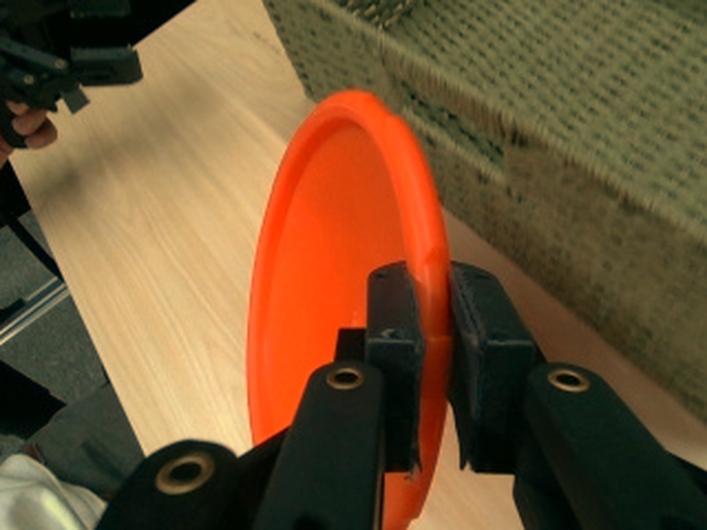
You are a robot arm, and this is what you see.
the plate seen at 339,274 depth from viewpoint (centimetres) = 21
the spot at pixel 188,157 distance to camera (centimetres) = 42
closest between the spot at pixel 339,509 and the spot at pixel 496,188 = spot at pixel 339,509
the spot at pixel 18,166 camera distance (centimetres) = 49
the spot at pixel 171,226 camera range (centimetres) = 39
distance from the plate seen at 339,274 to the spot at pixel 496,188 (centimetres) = 10
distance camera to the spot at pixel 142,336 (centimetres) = 35
